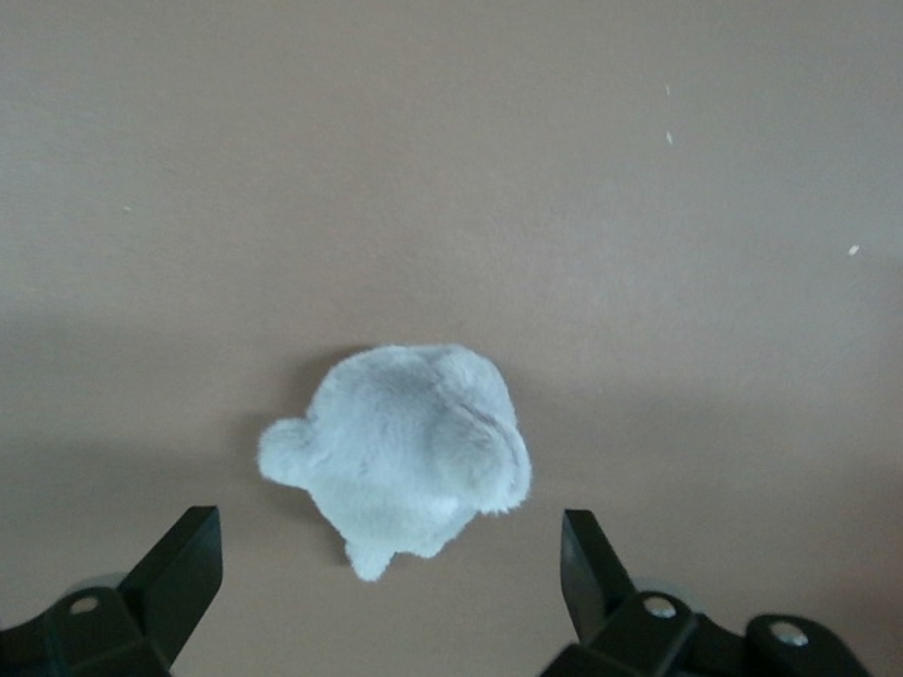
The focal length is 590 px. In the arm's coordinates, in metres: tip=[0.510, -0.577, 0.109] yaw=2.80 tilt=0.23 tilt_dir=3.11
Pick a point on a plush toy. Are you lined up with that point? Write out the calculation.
Plush toy: at (404, 447)
Going straight down, the gripper lands at: (370, 490)
Gap right in the image ≈ 0.012 m
Gap up in the image ≈ 0.017 m
Image right, in the arm's axes = (cos(yaw), sin(yaw)) = (cos(2.80), sin(2.80)) = (-0.942, 0.335)
Image up, in the arm's axes = (-sin(yaw), cos(yaw)) = (-0.335, -0.942)
Move = gap right * image right + gap up * image up = 0.012 * (-0.942, 0.335) + 0.017 * (-0.335, -0.942) = (-0.017, -0.012) m
New position = tip + move = (0.510, -0.577) + (-0.017, -0.012) = (0.493, -0.589) m
Distance to move = sqrt((-0.017)^2 + (-0.012)^2) = 0.021 m
Lined up (within 0.02 m)? 0.021 >= 0.02, so no
